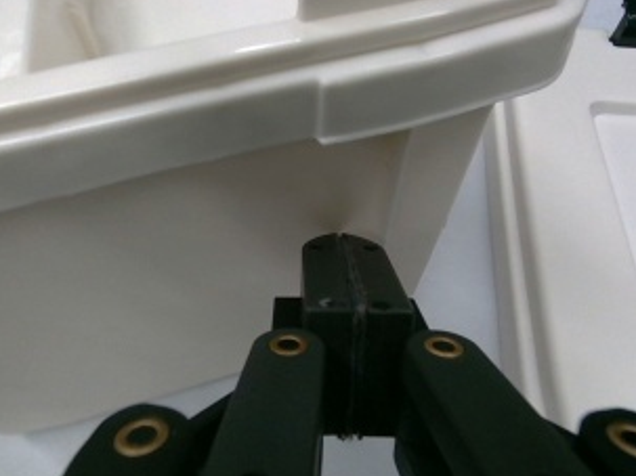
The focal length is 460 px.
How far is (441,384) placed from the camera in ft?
0.206

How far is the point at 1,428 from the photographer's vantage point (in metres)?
0.144

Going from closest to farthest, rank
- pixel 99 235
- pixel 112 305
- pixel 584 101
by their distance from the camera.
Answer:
pixel 99 235, pixel 112 305, pixel 584 101

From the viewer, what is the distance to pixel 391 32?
6.5cm

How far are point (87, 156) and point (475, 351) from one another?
0.204 ft

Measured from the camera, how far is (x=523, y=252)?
6.92 inches

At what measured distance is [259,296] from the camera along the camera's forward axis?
0.117 m

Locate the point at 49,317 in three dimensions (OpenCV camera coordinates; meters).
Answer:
(-0.066, 0.020, 0.108)

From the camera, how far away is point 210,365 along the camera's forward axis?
160 millimetres

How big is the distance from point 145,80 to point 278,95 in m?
0.018

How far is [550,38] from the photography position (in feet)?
0.280

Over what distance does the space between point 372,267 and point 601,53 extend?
0.734ft

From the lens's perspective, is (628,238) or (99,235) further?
(628,238)

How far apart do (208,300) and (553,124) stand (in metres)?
0.172

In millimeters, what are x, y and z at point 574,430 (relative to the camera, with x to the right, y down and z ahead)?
(72, 55, 133)

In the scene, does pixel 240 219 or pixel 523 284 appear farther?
pixel 523 284

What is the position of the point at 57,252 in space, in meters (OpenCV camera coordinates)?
(-0.055, 0.003, 0.092)

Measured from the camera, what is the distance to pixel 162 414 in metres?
0.059

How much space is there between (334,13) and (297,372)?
0.050m

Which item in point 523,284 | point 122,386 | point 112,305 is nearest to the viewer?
point 112,305

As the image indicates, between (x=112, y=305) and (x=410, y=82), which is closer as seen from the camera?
(x=410, y=82)

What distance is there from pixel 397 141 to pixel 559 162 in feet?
0.450

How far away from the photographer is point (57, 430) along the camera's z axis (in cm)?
15.8
